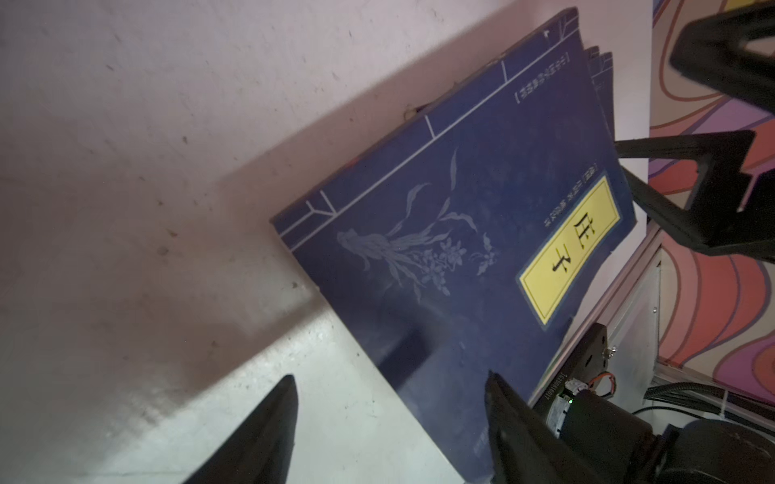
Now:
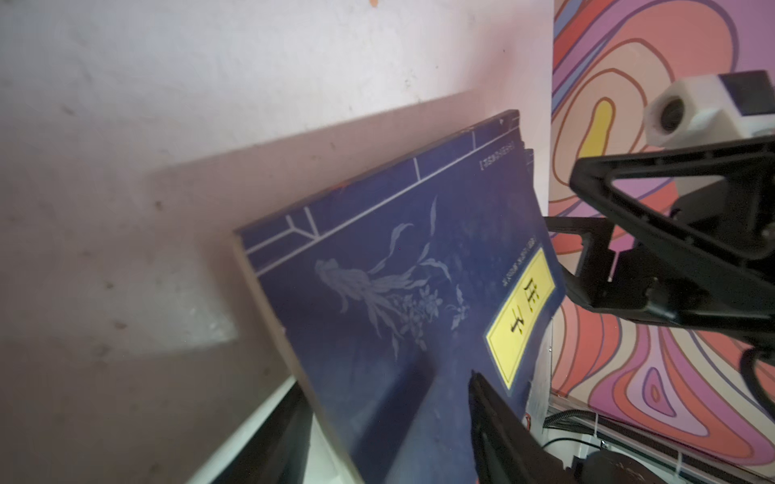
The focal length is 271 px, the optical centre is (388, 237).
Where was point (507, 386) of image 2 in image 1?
[543, 322]
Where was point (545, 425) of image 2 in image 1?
[647, 396]
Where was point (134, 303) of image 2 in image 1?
[186, 219]
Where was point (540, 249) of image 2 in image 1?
[603, 179]
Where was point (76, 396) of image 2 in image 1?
[160, 281]
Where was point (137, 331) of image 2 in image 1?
[192, 241]
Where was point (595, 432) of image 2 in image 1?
[722, 411]
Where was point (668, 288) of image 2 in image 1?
out of view
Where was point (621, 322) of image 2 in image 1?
[769, 275]
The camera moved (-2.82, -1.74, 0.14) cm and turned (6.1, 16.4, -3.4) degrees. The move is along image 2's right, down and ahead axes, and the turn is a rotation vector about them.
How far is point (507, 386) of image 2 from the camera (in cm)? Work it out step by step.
In image 1: (543, 322)
Lens distortion: small, but non-square pixels can throw off triangulation
Depth ≈ 14.7 cm
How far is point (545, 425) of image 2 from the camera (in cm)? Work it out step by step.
In image 1: (647, 396)
Lens distortion: small, but non-square pixels can throw off triangulation
Depth ≈ 54.8 cm
